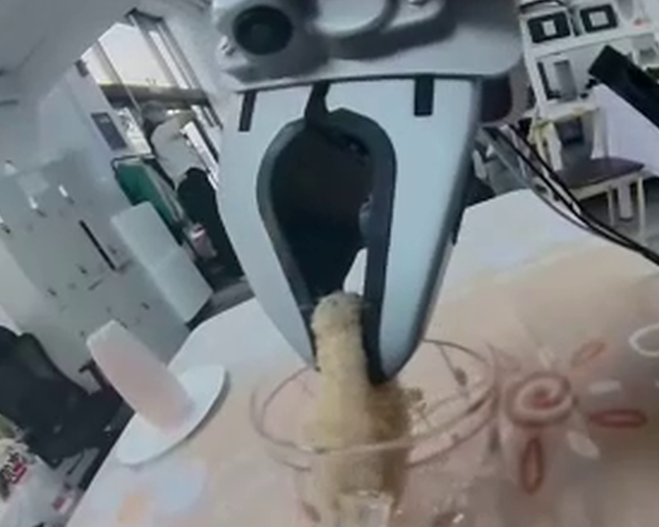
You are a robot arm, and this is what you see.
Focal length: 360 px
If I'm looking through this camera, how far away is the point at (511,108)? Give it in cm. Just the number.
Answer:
13.2
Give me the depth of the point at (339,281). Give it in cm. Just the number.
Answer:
14.3
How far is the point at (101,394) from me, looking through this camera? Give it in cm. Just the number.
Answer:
184.1
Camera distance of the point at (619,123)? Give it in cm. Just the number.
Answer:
137.0
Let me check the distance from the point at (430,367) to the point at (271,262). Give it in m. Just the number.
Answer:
0.171
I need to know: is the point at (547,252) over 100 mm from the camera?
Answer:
yes
